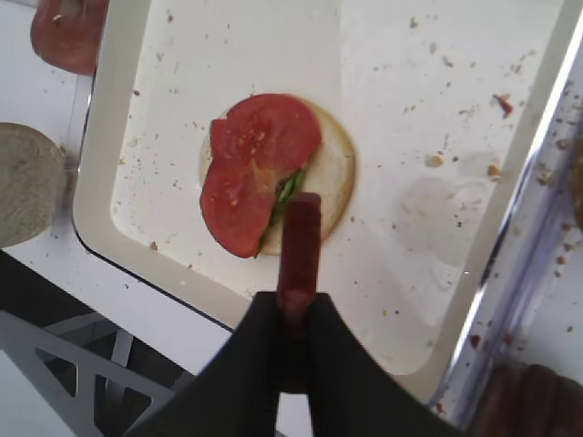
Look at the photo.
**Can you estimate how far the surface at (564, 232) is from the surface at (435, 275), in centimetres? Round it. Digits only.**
6

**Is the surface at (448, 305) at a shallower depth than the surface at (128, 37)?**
yes

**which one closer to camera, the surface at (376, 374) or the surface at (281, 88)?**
surface at (376, 374)

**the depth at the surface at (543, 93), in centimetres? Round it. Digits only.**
19

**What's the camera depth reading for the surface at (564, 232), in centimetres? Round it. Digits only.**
20

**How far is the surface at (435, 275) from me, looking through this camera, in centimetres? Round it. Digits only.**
22

